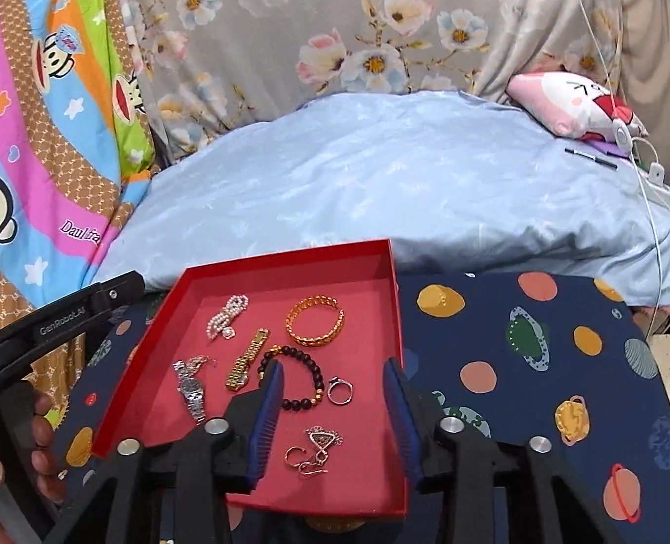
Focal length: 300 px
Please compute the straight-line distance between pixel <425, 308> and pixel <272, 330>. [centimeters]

15.1 centimeters

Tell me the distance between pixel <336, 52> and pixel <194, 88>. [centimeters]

51.0 centimeters

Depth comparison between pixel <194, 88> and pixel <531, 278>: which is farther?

Pixel <194, 88>

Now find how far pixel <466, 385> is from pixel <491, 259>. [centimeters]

16.2 centimeters

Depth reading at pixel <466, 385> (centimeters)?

20.6 centimeters

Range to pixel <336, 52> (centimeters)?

80.1 centimeters

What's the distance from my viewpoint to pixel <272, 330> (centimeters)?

29.6 centimeters

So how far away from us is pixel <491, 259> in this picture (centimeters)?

30.9 centimeters

